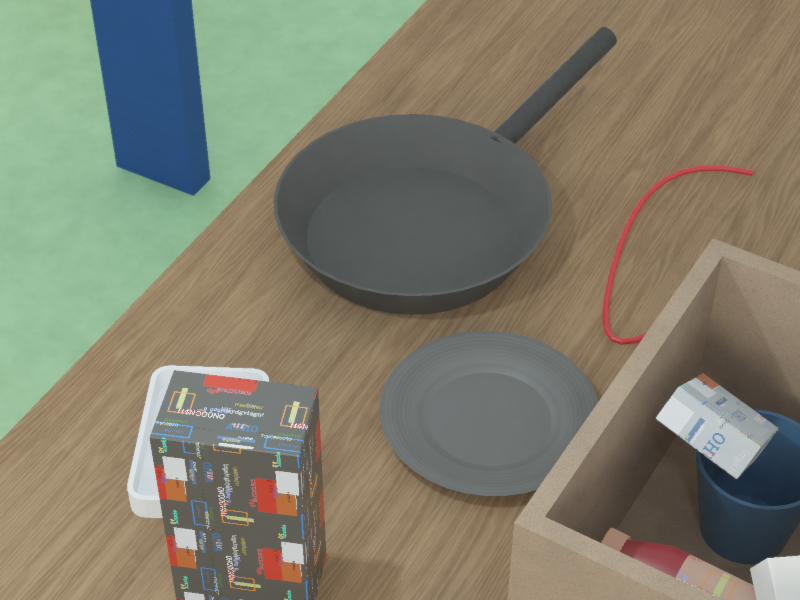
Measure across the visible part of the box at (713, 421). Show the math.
Real size ≈ 6.7 cm
Edge pixels: (674, 392), (758, 454)
Apparent size = √((758 - 674)² + (454 - 392)²) = 104 px
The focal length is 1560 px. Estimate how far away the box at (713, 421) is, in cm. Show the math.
Depth = focal length · real size / apparent size = 1560 · 6.7 / 104 = 100.5 cm
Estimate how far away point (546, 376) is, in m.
1.242
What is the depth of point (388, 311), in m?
1.303
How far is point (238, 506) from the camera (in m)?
1.005
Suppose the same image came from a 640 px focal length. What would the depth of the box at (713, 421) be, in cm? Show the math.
Depth = focal length · real size / apparent size = 640 · 6.7 / 104 = 41.2 cm
